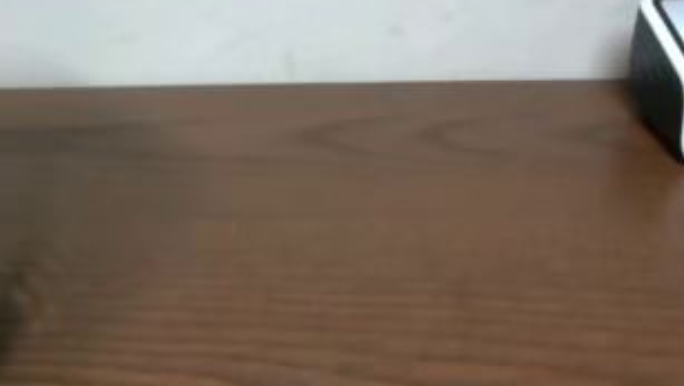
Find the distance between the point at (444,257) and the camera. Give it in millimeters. 400 millimeters
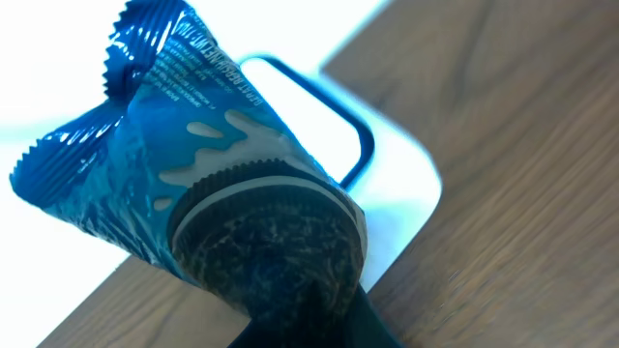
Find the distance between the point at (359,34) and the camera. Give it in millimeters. 235 millimeters
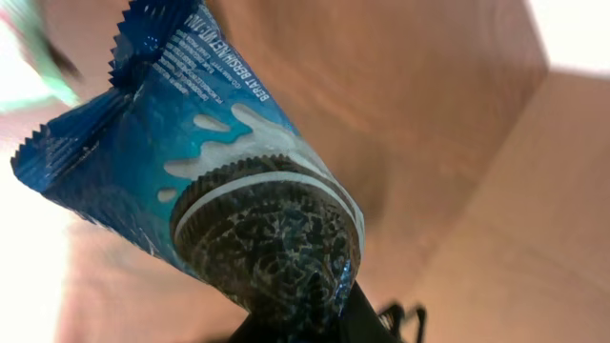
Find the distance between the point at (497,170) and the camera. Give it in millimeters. 749 millimeters
